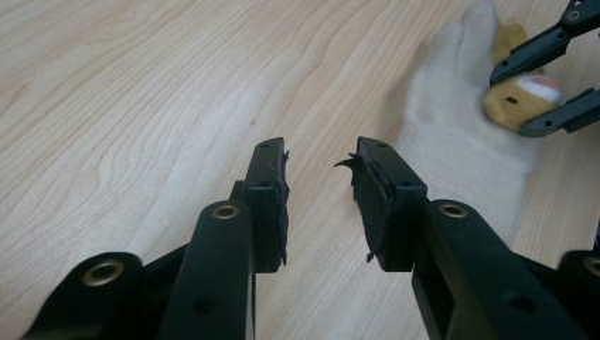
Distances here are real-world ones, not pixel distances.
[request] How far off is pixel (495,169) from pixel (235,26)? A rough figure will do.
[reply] 20cm
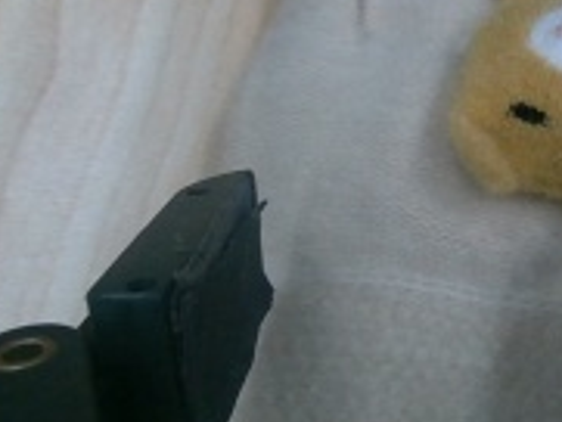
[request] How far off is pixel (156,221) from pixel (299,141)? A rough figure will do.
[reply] 7cm
